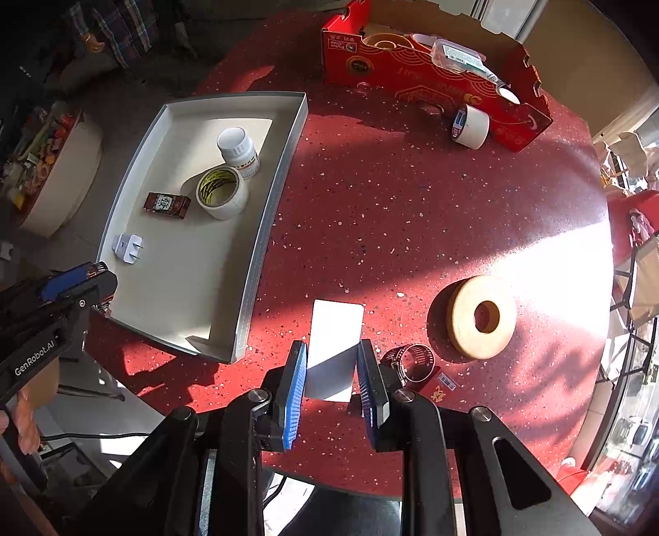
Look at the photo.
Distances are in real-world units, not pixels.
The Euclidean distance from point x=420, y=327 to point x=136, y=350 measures 319 mm.
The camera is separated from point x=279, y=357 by 229 mm.
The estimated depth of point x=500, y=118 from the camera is 214 mm.
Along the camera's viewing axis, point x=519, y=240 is 240 mm out.
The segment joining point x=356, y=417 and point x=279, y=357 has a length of 95 mm.
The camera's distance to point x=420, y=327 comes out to 231 mm.
